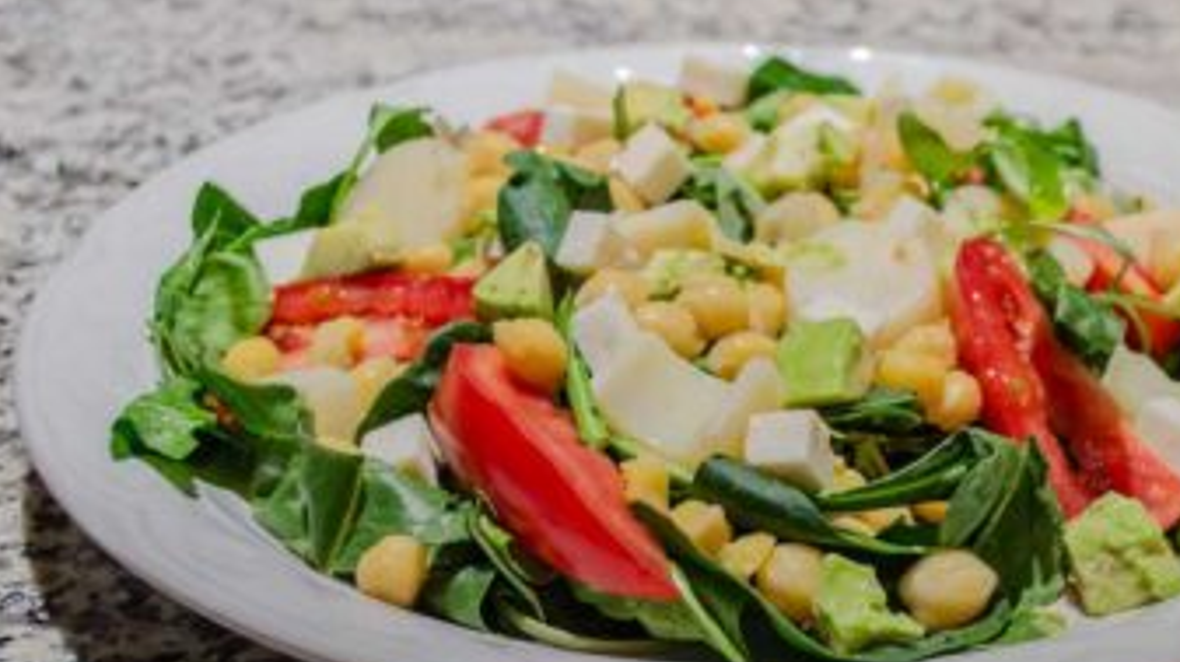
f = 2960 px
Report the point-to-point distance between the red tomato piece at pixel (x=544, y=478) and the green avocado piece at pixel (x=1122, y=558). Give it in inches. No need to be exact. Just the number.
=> 4
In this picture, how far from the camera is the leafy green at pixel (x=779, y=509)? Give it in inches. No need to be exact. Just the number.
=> 21
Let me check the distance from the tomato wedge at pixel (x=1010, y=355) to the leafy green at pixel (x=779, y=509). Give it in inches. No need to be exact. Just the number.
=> 3
